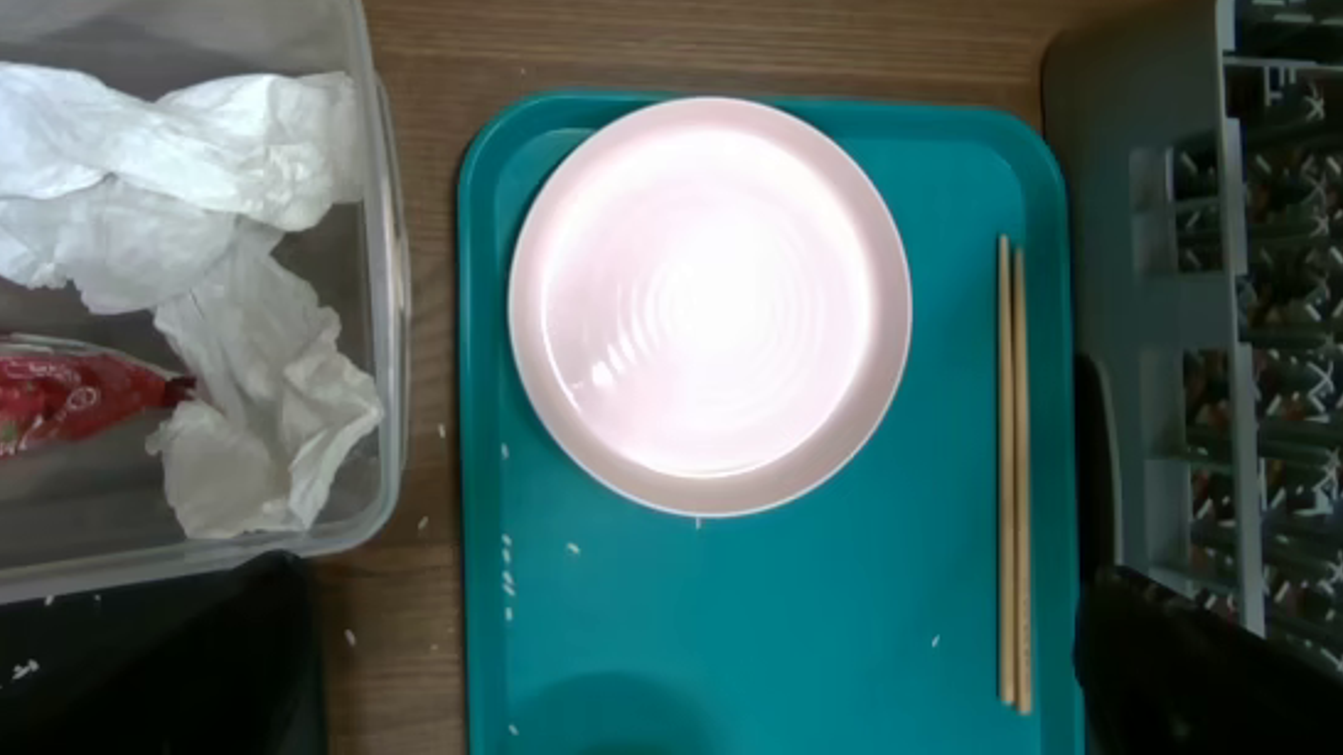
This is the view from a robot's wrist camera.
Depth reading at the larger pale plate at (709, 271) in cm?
37.6 centimeters
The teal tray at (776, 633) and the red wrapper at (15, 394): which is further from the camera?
the teal tray
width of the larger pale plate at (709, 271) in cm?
18.7 centimeters
